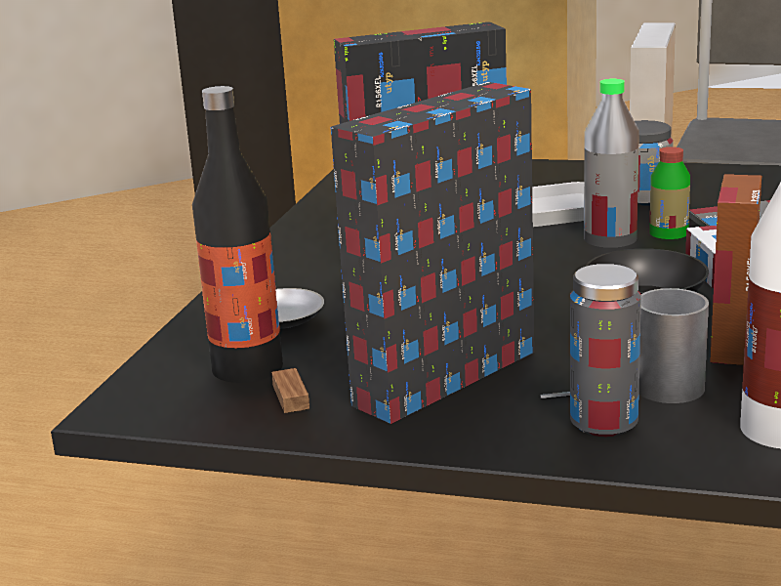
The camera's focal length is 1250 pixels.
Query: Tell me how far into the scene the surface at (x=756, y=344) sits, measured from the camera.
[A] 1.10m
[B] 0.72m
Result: [A] 1.10m
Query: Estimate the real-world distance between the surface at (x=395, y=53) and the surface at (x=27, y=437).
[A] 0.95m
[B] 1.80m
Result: [B] 1.80m
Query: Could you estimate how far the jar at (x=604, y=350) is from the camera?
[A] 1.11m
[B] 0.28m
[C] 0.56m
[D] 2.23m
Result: [A] 1.11m
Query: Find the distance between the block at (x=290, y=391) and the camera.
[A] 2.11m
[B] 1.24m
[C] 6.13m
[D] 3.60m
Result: [B] 1.24m
